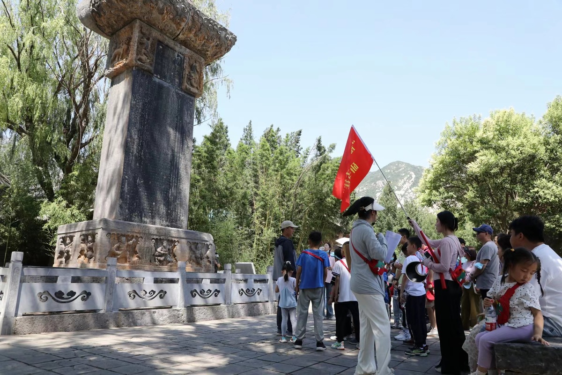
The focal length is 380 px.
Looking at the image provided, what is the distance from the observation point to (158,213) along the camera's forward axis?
812cm

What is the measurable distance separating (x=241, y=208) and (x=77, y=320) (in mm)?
14348

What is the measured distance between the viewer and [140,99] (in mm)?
8188

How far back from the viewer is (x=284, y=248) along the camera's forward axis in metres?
5.81

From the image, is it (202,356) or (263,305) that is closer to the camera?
(202,356)

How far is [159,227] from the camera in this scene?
7895mm

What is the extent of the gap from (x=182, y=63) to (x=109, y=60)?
1649 millimetres

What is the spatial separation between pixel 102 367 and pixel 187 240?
4.82 m

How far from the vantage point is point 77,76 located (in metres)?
15.3

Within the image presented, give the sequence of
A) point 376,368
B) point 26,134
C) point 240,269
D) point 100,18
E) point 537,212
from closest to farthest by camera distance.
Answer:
point 376,368 < point 100,18 < point 240,269 < point 26,134 < point 537,212

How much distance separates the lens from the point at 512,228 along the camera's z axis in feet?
10.3

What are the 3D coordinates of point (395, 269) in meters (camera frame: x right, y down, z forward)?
(2.12, 1.50, 7.03)

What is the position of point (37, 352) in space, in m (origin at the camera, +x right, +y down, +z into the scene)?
(-2.59, 1.76, 4.07)

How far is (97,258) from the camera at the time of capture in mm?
6875

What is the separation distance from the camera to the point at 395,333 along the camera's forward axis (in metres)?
6.45

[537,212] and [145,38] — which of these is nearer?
[145,38]

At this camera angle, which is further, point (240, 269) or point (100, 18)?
point (240, 269)

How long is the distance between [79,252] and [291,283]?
4326 mm

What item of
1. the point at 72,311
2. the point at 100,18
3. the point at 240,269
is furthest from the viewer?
the point at 240,269

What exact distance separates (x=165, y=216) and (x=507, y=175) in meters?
16.8

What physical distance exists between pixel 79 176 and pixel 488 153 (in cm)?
1832

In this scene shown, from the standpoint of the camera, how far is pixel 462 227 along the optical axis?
30969 mm

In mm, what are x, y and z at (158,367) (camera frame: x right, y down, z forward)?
(-1181, 1731, 3684)
